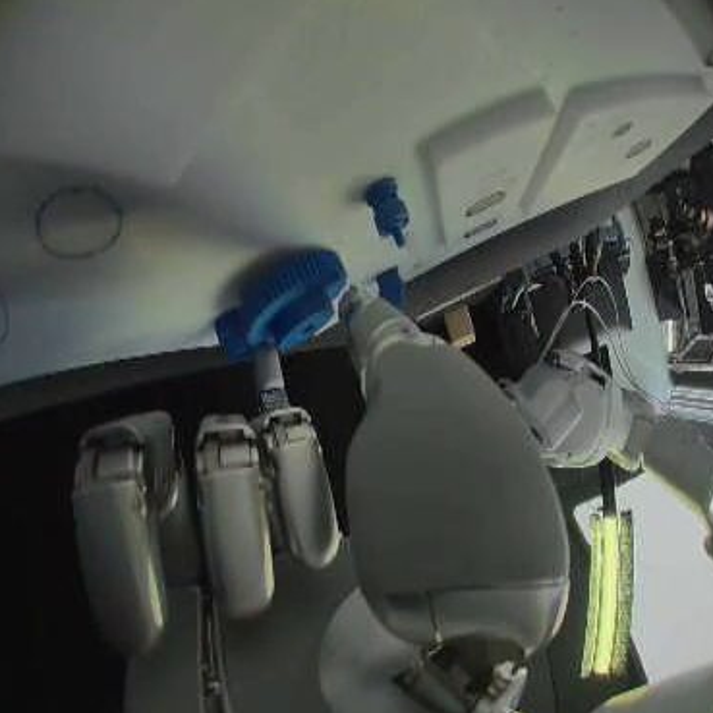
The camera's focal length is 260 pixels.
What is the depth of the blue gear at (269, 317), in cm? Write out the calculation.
Physical size ≈ 7.6 cm
Edges: (225, 347), (342, 269)
Size in the image = √((342 - 225)² + (347 - 269)²) = 141 px
Depth = focal length × physical size / size in the image = 260 × 7.6 / 141 = 14.0 cm
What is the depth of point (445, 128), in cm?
6.9
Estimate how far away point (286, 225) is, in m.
0.097
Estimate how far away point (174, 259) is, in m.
0.080
